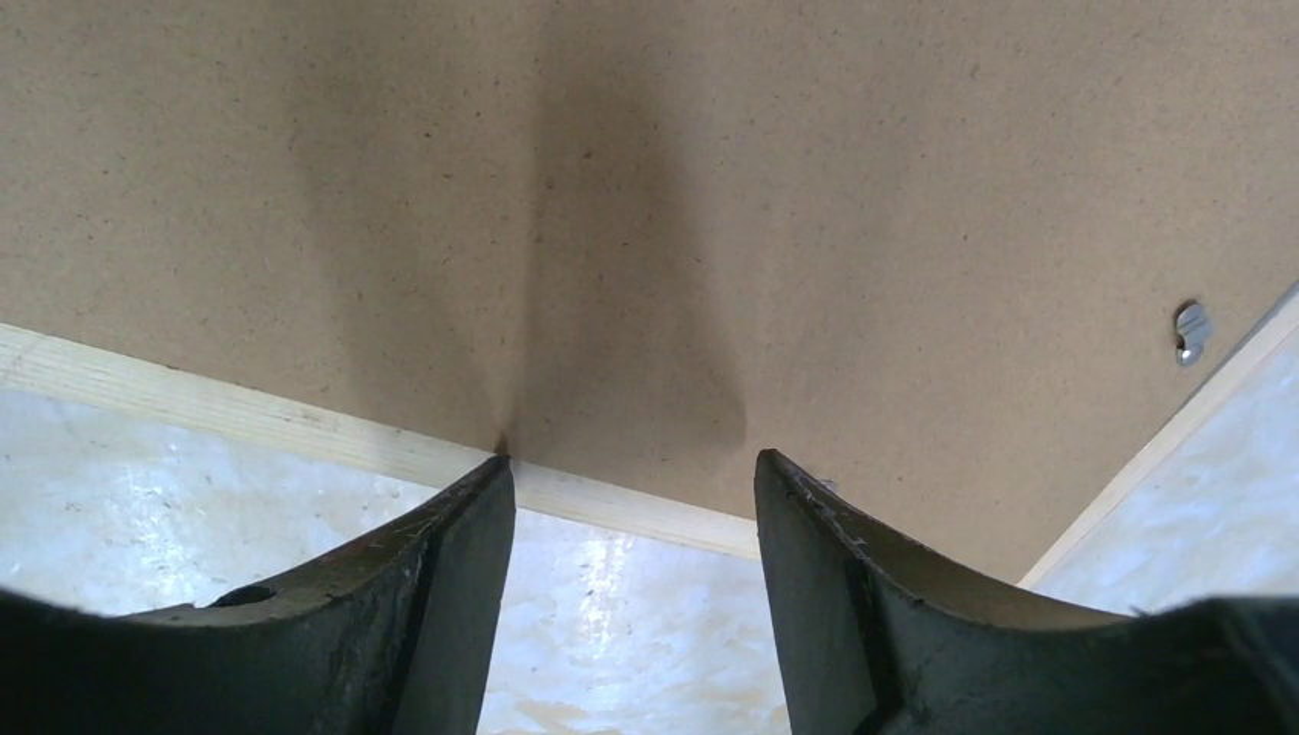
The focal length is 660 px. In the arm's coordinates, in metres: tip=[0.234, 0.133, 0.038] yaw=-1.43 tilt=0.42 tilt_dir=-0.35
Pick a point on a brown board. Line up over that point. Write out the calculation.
Brown board: at (647, 238)
Going straight down, the gripper lands at: (625, 441)
Offset right in the picture ≈ 0.004 m
Offset up in the picture ≈ 0.051 m
Picture right, in the arm's axes = (cos(yaw), sin(yaw)) = (cos(-1.43), sin(-1.43)) = (0.140, -0.990)
Picture up, in the arm's axes = (-sin(yaw), cos(yaw)) = (0.990, 0.140)
Move = offset right × picture right + offset up × picture up = 0.004 × (0.140, -0.990) + 0.051 × (0.990, 0.140) = (0.051, 0.003) m
Goal = tip + move = (0.234, 0.133) + (0.051, 0.003) = (0.285, 0.136) m
Length of the move = √(0.051² + 0.003²) = 0.051 m
Already lined up (within 0.02 m)? 0.051 ≥ 0.02, so no
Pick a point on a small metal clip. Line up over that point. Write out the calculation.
Small metal clip: at (1192, 322)
Going straight down, the gripper lands at: (625, 441)
Offset right in the picture ≈ 0.153 m
Offset up in the picture ≈ 0.019 m
Picture right, in the arm's axes = (cos(yaw), sin(yaw)) = (cos(-1.43), sin(-1.43)) = (0.140, -0.990)
Picture up, in the arm's axes = (-sin(yaw), cos(yaw)) = (0.990, 0.140)
Move = offset right × picture right + offset up × picture up = 0.153 × (0.140, -0.990) + 0.019 × (0.990, 0.140) = (0.040, -0.149) m
Goal = tip + move = (0.234, 0.133) + (0.040, -0.149) = (0.274, -0.016) m
Length of the move = √(0.040² + (-0.149)²) = 0.154 m
Already lined up (within 0.02 m)? 0.154 ≥ 0.02, so no
